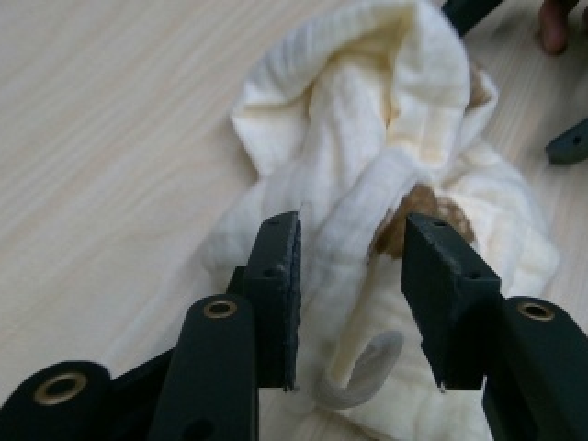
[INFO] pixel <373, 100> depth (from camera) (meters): 0.136
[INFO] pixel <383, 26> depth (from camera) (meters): 0.135
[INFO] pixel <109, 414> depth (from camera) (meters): 0.058
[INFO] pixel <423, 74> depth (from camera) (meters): 0.131
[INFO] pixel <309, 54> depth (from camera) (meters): 0.146
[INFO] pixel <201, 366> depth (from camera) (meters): 0.058
